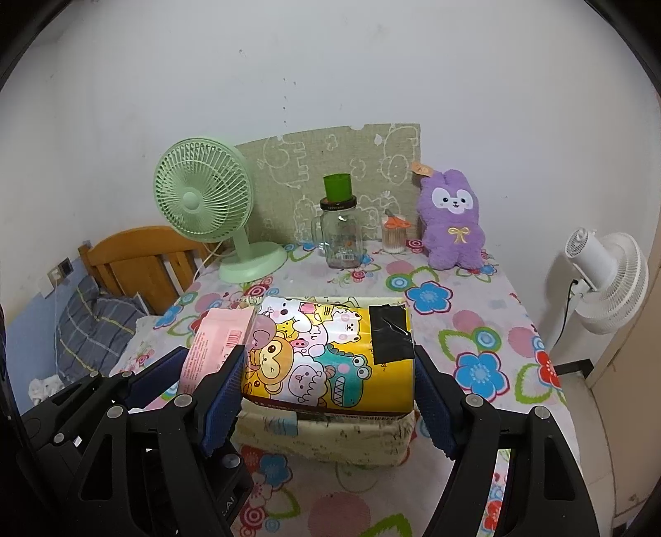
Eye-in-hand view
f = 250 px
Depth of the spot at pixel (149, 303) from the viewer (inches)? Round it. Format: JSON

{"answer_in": 36}

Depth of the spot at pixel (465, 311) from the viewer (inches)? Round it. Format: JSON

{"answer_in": 15}

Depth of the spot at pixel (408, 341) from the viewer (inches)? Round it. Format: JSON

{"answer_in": 4}

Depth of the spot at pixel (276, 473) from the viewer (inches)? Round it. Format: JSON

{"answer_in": 8}

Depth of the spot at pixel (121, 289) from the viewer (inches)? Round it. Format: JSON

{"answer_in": 37}

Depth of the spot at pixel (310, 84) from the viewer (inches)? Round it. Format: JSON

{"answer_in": 17}

